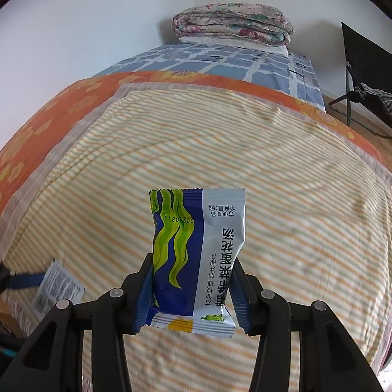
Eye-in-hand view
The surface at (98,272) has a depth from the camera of sixteen centimetres.
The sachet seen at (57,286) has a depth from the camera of fourteen centimetres.
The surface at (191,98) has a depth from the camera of thirty-one centimetres.
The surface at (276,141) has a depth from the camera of twenty-five centimetres.
